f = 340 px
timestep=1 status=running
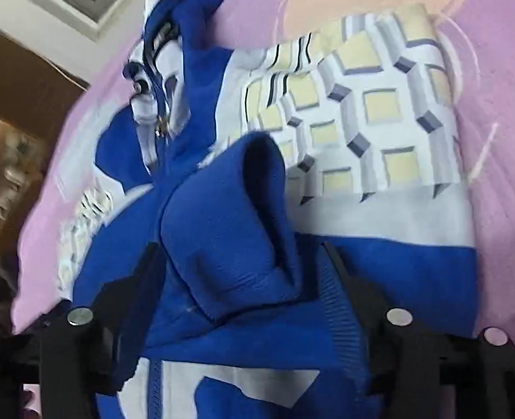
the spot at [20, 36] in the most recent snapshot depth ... 42 in
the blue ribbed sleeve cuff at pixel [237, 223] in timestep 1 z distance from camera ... 4 in
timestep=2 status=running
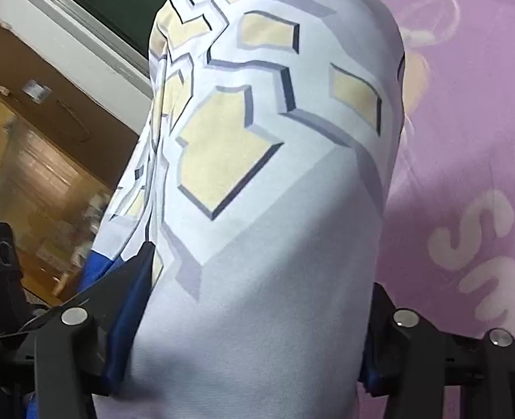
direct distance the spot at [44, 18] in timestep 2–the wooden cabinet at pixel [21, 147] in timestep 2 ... 26 in
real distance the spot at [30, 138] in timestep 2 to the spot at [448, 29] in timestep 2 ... 65 in
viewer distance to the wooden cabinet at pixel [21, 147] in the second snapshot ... 55 in
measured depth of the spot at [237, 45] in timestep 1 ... 10 in
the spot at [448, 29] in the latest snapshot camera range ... 13 in
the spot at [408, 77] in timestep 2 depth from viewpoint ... 14 in
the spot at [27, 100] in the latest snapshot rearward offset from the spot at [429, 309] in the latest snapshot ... 40 in
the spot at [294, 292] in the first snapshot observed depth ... 5 in
